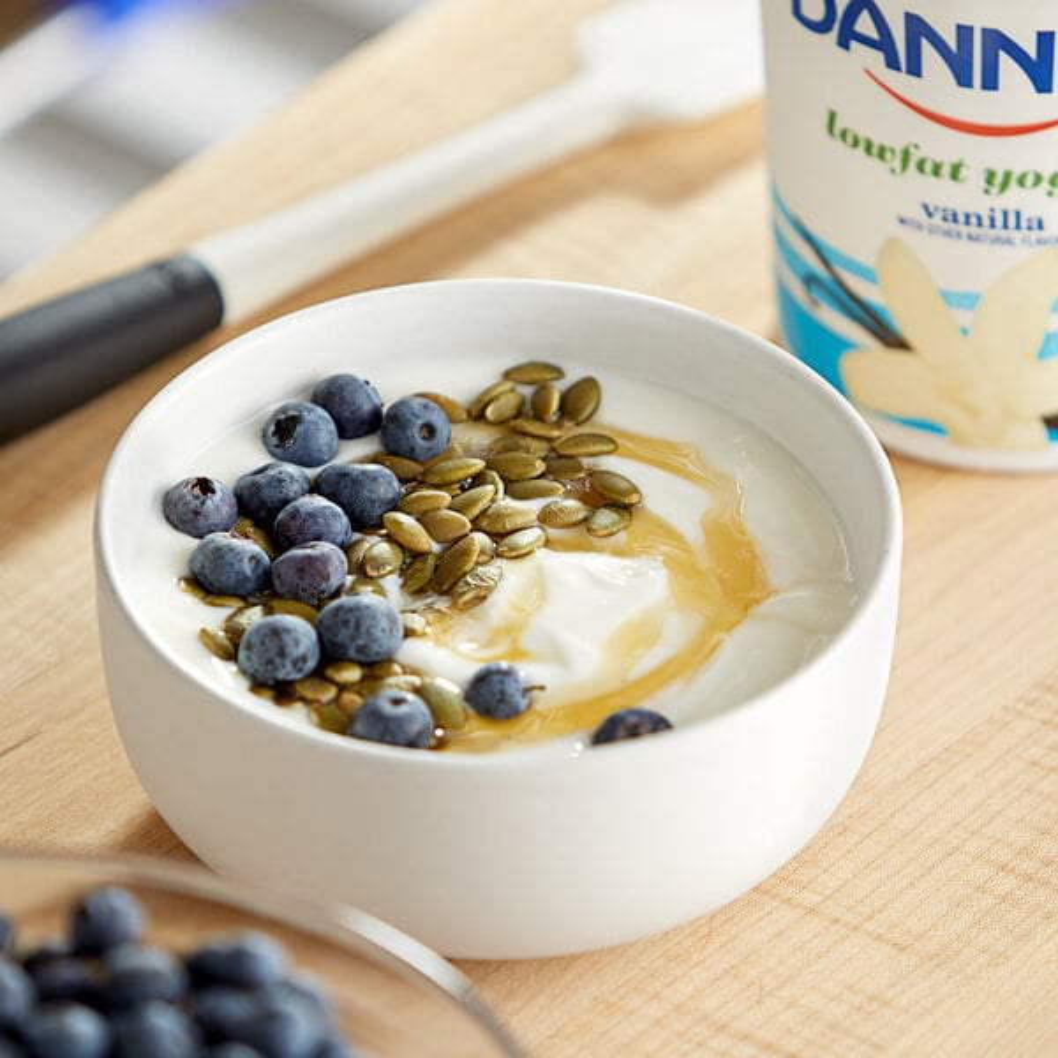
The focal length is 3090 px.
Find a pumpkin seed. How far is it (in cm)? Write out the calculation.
Location: (533, 372)
Edges: (503, 374), (565, 372)
Span in the image = √((565 − 503)² + (374 − 372)²) = 62 px
Physical span ≈ 1.2 cm
Depth = focal length × physical span ÷ span in the image = 3090 × 1.2 ÷ 62 = 59.8 cm
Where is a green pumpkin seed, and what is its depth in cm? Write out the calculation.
Location: (586, 445)
Edges: (556, 445), (616, 443)
Span in the image = √((616 − 556)² + (445 − 443)²) = 60 px
Physical span ≈ 1.1 cm
Depth = focal length × physical span ÷ span in the image = 3090 × 1.1 ÷ 60 = 56.7 cm
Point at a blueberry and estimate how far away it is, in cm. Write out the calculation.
Location: (238, 960)
Edges: (187, 963), (286, 958)
Span in the image = √((286 − 187)² + (963 − 958)²) = 99 px
Physical span ≈ 1.4 cm
Depth = focal length × physical span ÷ span in the image = 3090 × 1.4 ÷ 99 = 43.7 cm
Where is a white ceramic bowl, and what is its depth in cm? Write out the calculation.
Location: (514, 803)
Edges: (104, 648), (887, 669)
Span in the image = √((887 − 104)² + (669 − 648)²) = 783 px
Physical span ≈ 12.6 cm
Depth = focal length × physical span ÷ span in the image = 3090 × 12.6 ÷ 783 = 49.7 cm
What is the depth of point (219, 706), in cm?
48.6
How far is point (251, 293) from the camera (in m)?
0.68
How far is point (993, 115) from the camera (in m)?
0.57
